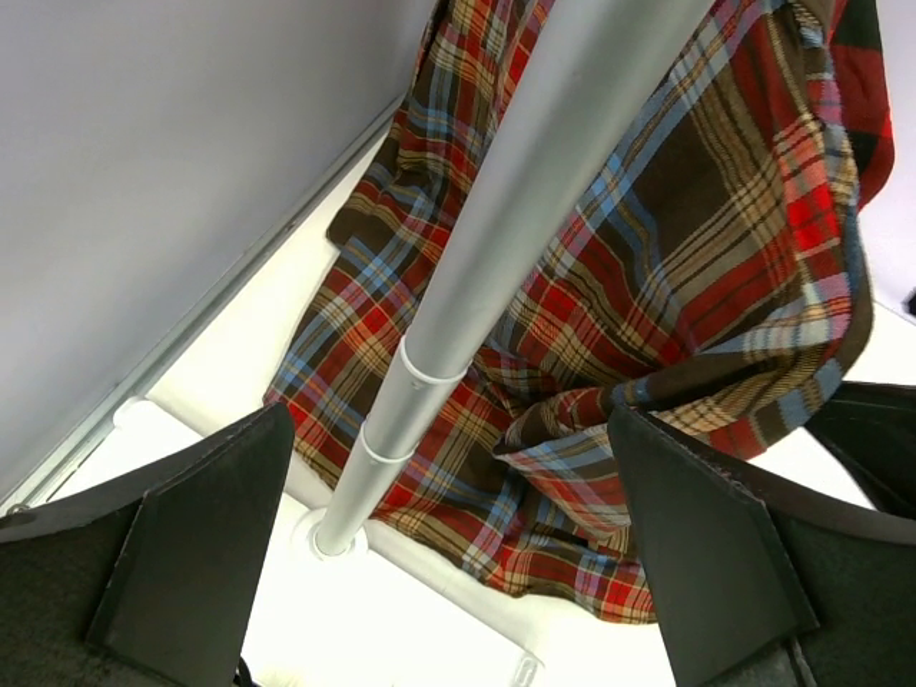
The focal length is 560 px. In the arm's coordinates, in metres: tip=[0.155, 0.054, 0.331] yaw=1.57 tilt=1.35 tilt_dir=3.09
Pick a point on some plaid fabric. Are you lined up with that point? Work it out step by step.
Plaid fabric: pixel (697, 296)
Spot straight below the gripper: (352, 557)
Error right in the image ≈ 0.101 m
Error up in the image ≈ 0.067 m
Image right, in the arm's axes = (cos(yaw), sin(yaw)) = (cos(1.57), sin(1.57)) = (0.001, 1.000)
Image up, in the arm's axes = (-sin(yaw), cos(yaw)) = (-1.000, 0.001)
Move = error right · image right + error up · image up = 0.101 · (0.001, 1.000) + 0.067 · (-1.000, 0.001) = (-0.067, 0.101) m
Target = tip + move = (0.155, 0.054) + (-0.067, 0.101) = (0.088, 0.155) m
Distance to move = √((-0.067)² + 0.101²) = 0.121 m
Lined up (within 0.02 m)? 0.121 ≥ 0.02, so no
